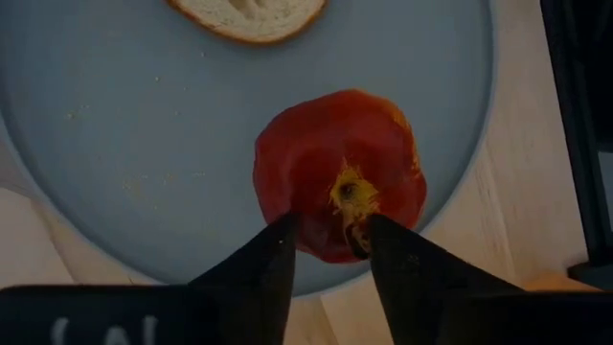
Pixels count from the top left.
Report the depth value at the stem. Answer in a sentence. From the look of it, the stem is 12 cm from the camera.
